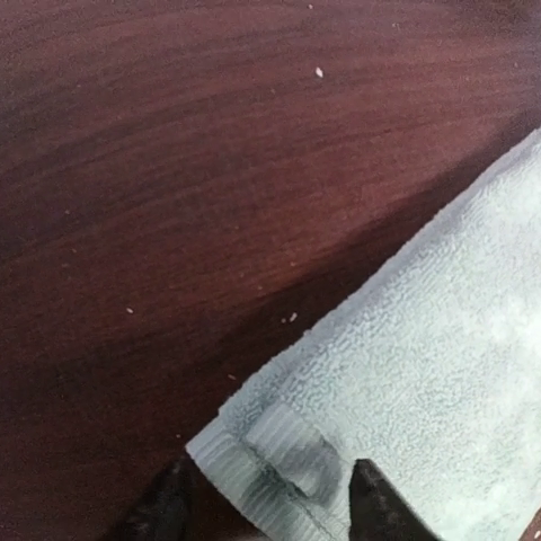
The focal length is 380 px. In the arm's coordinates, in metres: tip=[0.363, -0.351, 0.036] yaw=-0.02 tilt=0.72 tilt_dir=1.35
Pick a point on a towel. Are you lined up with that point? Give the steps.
Towel: pixel (463, 372)
Going straight down, the gripper lands at: (265, 471)
Gap right in the picture ≈ 0.067 m
Gap up in the picture ≈ 0.027 m
Picture right, in the arm's axes = (cos(yaw), sin(yaw)) = (cos(-0.02), sin(-0.02)) = (1.000, -0.020)
Picture up, in the arm's axes = (-sin(yaw), cos(yaw)) = (0.020, 1.000)
Move = gap right · picture right + gap up · picture up = 0.067 · (1.000, -0.020) + 0.027 · (0.020, 1.000) = (0.068, 0.026) m
Goal = tip + move = (0.363, -0.351) + (0.068, 0.026) = (0.431, -0.325) m
Length of the move = √(0.068² + 0.026²) = 0.073 m
Lined up (within 0.02 m)? 0.073 ≥ 0.02, so no
